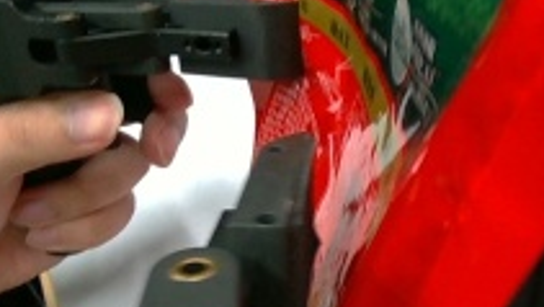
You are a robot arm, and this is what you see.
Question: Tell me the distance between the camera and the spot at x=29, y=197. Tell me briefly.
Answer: The spot at x=29, y=197 sits about 0.226 meters away.

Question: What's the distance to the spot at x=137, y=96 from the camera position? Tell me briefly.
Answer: The camera is 0.223 meters from the spot at x=137, y=96.

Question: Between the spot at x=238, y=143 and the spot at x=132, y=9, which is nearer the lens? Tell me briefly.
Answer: The spot at x=132, y=9 is the nearer one.

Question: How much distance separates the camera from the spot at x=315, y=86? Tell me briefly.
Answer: Its depth is about 0.154 meters.

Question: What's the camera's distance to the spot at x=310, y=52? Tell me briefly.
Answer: 0.158 meters or so.

